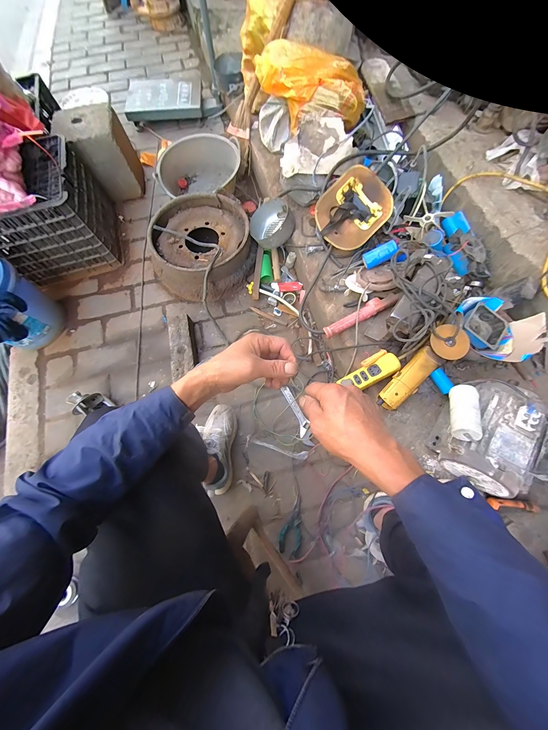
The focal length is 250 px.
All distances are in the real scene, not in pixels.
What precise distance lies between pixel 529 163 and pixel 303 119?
2.530ft

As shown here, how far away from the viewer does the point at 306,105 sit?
3.140 ft

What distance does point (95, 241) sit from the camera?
1014 millimetres

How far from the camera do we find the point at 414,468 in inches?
9.48

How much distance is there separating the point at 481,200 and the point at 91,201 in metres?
1.46

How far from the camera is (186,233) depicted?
105.7 cm

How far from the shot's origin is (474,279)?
34.14 inches

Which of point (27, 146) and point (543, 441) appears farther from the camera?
point (27, 146)

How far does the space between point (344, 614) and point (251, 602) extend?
0.471 feet

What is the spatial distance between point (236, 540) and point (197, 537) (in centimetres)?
14.7

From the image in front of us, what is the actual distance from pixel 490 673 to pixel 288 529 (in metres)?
0.67

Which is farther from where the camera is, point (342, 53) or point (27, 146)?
point (342, 53)

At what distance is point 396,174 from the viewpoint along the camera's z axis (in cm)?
84.2

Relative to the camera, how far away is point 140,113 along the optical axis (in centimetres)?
143.5

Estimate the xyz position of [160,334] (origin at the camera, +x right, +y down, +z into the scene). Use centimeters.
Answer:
(-47.0, -12.8, 103.9)

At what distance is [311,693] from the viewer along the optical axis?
0.21 meters

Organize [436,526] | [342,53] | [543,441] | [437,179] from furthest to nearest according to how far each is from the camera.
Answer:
[342,53] → [437,179] → [543,441] → [436,526]

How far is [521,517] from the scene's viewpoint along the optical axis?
62.0cm

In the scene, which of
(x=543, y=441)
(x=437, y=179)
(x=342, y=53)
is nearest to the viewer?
(x=543, y=441)

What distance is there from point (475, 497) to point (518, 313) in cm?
78.3

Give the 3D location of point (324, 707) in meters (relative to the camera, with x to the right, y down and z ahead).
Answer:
(0.041, 0.273, 0.200)

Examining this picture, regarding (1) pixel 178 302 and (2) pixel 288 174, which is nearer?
(2) pixel 288 174

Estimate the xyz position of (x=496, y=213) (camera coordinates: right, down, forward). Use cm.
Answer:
(70.3, -47.8, 79.4)
